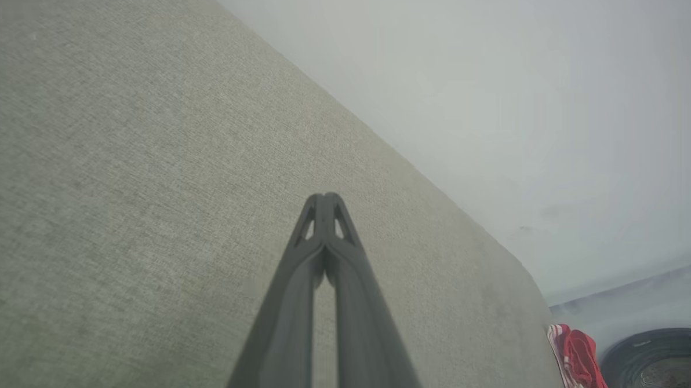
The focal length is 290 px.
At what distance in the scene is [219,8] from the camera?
34.3cm

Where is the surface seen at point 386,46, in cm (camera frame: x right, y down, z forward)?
(7.8, -28.5, 53.4)

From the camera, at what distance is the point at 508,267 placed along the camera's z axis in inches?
20.64

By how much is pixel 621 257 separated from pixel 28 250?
50.20 inches

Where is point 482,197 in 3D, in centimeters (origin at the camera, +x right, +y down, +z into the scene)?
(36.4, 0.7, 77.0)

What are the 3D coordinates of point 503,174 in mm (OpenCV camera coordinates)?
(393, -50, 715)

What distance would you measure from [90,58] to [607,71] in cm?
78.7

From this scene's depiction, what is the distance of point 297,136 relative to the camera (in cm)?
28.7

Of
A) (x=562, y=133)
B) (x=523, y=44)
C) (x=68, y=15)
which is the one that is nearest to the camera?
(x=68, y=15)

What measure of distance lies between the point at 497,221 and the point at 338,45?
2.127ft

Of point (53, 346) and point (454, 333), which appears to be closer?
point (53, 346)

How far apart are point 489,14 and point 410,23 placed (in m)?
0.138

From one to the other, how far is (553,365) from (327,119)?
0.503 m

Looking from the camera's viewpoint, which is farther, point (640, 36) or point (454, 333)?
point (640, 36)

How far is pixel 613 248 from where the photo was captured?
2.827 ft

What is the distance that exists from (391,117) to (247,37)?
367 millimetres

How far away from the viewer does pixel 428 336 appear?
0.268 metres

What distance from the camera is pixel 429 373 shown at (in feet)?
0.817

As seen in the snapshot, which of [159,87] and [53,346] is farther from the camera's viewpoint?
[159,87]

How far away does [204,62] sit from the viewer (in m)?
0.255

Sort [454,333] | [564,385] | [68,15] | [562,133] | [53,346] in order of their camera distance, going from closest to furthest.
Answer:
1. [53,346]
2. [68,15]
3. [454,333]
4. [564,385]
5. [562,133]

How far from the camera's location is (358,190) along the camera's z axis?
31.0 centimetres

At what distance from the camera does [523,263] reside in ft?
3.055
